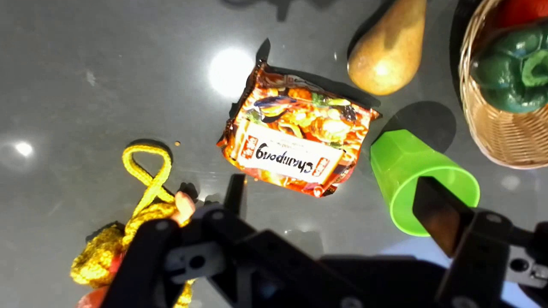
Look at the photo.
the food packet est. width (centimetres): 15
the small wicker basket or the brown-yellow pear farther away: small wicker basket
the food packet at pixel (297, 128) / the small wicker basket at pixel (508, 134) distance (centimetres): 25
